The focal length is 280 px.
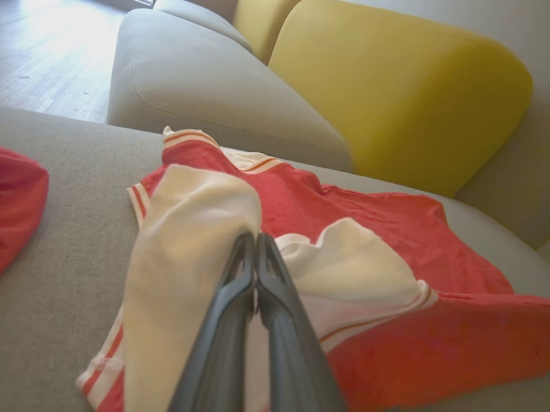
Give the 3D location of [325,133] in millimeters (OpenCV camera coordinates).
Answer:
(128, -189, 735)

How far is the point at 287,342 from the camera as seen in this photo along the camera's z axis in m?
0.06

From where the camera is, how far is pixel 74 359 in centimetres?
12.1

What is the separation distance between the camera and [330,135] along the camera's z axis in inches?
29.32

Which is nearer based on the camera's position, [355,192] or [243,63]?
[355,192]

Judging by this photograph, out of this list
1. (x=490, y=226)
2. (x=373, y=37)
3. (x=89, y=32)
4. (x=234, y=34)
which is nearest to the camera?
(x=490, y=226)

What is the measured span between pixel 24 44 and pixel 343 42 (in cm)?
154.6

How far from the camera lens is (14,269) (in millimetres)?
137

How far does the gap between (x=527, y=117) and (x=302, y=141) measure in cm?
56.8

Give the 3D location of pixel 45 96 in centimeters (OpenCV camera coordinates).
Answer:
(-87.7, -41.8, 97.3)

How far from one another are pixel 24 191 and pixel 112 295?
0.09 metres

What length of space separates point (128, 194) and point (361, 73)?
2.657ft

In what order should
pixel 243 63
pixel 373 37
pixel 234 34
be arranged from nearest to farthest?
pixel 373 37, pixel 243 63, pixel 234 34

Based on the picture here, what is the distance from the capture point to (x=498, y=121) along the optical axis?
0.70 meters

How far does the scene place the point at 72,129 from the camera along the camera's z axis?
0.26 meters

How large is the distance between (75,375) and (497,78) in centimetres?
86.2

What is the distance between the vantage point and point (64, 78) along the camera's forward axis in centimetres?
114.7

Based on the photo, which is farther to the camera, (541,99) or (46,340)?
(541,99)

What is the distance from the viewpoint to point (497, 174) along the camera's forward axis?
0.76 meters

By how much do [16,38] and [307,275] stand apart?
77.82 inches

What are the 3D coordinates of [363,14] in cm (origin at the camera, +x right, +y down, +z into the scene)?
(28.0, -60.9, 88.4)

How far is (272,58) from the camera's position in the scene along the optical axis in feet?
4.57

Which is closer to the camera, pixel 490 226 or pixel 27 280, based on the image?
pixel 27 280
